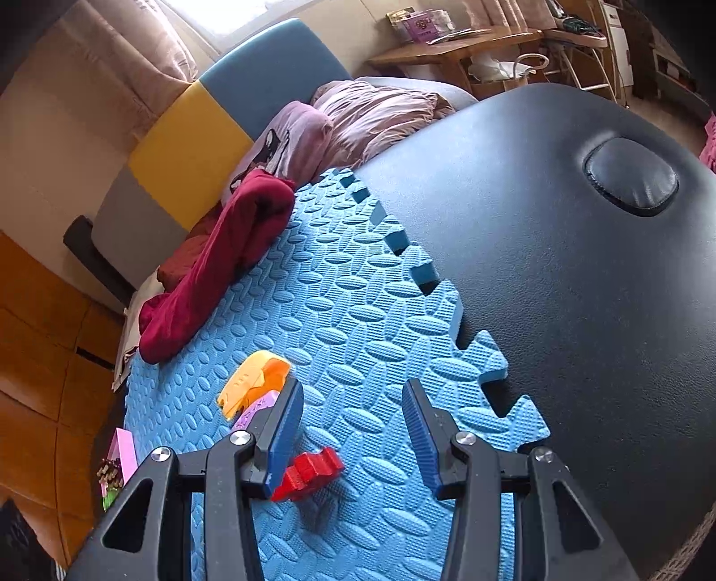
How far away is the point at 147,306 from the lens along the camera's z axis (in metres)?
0.432

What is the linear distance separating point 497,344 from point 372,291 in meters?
0.099

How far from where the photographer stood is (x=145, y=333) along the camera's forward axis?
1.022ft

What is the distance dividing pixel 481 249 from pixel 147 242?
41.82 inches

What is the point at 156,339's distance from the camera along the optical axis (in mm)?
305

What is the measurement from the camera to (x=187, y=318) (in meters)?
0.303

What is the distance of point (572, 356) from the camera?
0.383 feet

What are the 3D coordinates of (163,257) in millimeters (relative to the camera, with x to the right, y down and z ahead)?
(-705, -203, 838)

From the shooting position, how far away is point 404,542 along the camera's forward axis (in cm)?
11.1

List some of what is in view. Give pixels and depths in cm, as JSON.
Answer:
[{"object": "black padded table", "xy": [582, 268], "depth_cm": 13.9}, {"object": "orange toy", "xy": [255, 382], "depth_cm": 18.3}]

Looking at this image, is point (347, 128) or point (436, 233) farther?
point (347, 128)

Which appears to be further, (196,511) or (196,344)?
(196,344)

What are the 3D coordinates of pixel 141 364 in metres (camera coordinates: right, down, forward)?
(-0.399, 0.101, 0.404)

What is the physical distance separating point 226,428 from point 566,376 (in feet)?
0.859

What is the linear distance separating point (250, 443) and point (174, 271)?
604 millimetres

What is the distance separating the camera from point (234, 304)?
0.299 meters

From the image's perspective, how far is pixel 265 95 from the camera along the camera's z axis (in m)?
0.605

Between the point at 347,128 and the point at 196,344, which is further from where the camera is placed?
the point at 347,128
